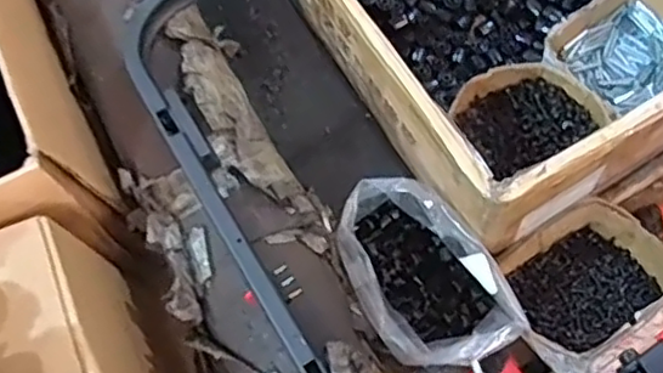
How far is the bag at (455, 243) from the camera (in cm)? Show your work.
Endpoints: (363, 178), (472, 362)
Real size ~ 20.3 cm
Apparent size = sqrt((472 - 363)**2 + (362 - 178)**2) = 214 px
Focal length ~ 740 px
Distance = focal length * real size / apparent size = 740 * 20.3 / 214 = 70.2 cm
